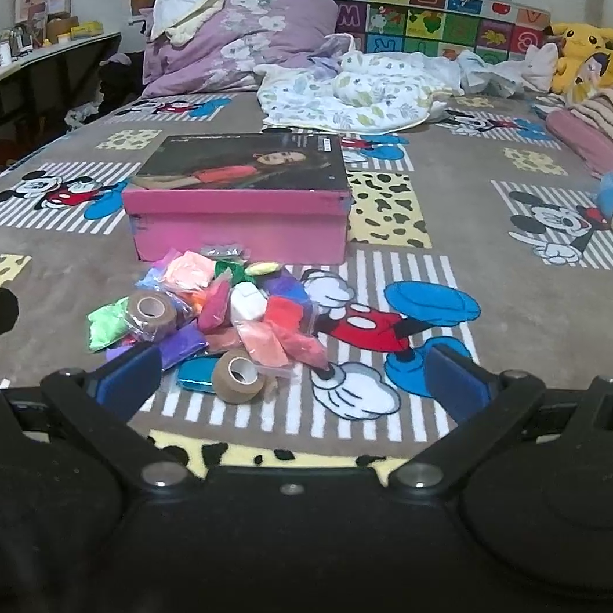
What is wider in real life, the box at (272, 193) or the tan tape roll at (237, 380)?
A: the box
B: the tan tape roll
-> A: the box
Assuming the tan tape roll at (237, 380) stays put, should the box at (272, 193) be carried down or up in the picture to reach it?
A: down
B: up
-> A: down
